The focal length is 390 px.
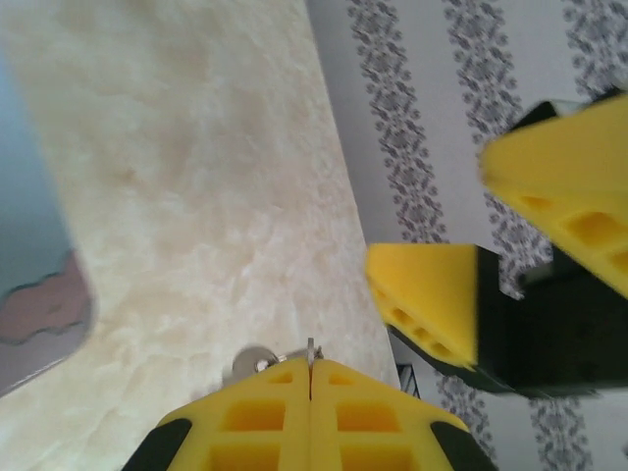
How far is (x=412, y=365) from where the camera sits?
65.9cm

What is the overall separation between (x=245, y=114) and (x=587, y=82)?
451 mm

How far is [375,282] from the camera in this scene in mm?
159

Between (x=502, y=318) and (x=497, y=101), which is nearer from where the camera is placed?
(x=502, y=318)

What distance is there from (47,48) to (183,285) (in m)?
0.144

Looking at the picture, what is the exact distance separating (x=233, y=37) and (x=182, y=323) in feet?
0.857

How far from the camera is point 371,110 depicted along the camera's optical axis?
0.608 m

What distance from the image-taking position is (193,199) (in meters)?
0.265

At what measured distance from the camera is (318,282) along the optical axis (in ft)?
1.346

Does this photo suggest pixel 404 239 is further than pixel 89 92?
Yes

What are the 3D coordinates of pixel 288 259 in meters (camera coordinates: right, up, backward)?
(-0.017, -0.020, -0.366)

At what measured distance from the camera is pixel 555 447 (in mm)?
586

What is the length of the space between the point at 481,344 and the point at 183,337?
0.543 feet

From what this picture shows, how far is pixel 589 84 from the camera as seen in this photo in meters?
0.492

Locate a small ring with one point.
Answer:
[250, 361]

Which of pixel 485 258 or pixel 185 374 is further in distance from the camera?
pixel 185 374

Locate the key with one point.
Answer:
[311, 350]

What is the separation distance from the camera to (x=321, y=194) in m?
0.459

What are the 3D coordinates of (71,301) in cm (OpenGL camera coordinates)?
(-6.5, -1.7, -10.6)
